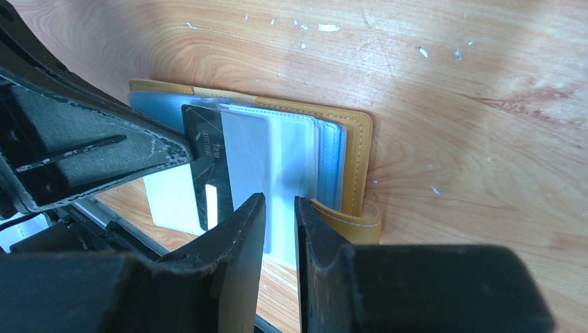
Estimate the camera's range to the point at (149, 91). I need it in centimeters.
17.8 cm
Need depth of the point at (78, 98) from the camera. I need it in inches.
5.6 in
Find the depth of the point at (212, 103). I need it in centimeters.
15.3 cm
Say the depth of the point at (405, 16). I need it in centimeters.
10.3 cm
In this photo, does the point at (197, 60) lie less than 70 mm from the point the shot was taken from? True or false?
false
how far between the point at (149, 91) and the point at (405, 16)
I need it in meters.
0.146 m
